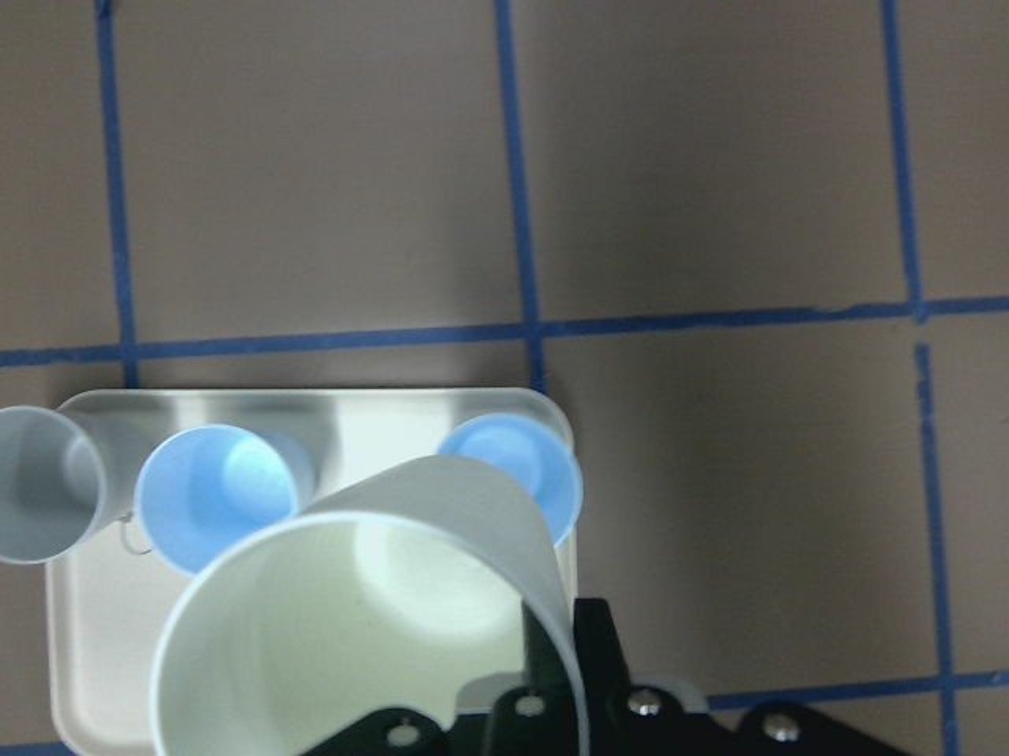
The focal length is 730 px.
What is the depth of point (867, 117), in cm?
44.9
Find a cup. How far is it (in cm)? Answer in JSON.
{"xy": [390, 597], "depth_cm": 22.0}
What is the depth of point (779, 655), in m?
0.450
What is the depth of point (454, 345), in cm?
43.9
